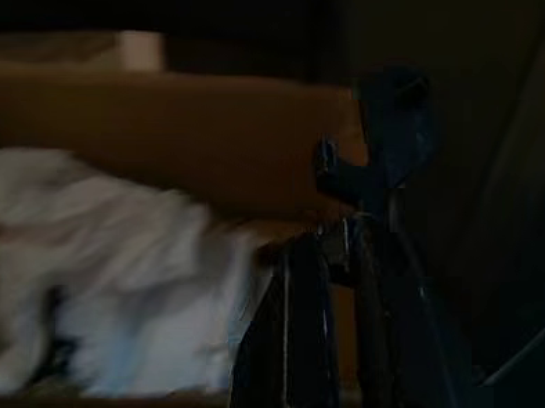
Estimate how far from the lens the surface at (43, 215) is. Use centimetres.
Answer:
45.0 centimetres
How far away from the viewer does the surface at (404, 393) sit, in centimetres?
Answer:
6.8 centimetres
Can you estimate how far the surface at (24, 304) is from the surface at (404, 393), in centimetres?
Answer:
44.6 centimetres
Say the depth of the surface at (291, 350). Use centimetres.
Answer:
7.7 centimetres
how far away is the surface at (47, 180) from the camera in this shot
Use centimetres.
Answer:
49.7 centimetres
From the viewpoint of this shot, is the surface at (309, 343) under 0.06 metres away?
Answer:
no
